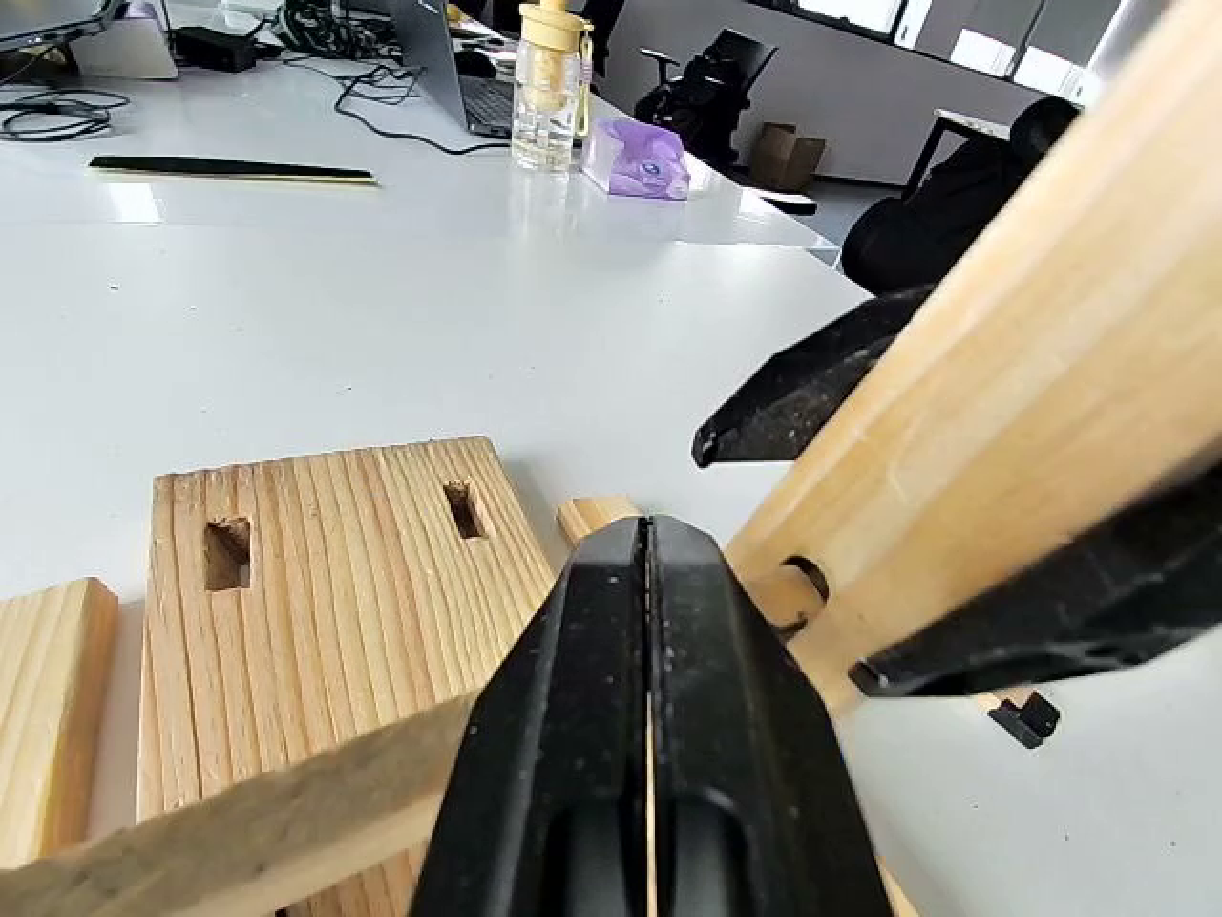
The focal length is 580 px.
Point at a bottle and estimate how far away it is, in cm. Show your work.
Pixel: (554, 48)
Endpoints: (516, 84), (586, 87)
Size in pixels = √((586 − 516)² + (87 − 84)²) = 70 px
Real size ≈ 8.3 cm
Depth = focal length × real size ÷ size in pixels = 580 × 8.3 ÷ 70 = 68.8 cm
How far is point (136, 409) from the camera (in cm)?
27.9
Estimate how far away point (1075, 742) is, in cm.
25.5
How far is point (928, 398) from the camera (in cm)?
8.4
